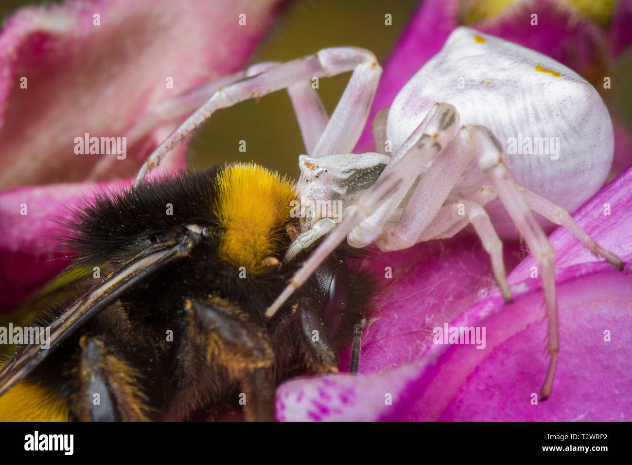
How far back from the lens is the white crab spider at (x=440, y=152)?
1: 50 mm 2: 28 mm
2

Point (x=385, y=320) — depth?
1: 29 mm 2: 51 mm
1

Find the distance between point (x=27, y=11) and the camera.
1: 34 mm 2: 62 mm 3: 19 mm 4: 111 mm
1

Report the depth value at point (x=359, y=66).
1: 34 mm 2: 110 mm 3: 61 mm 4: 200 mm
1

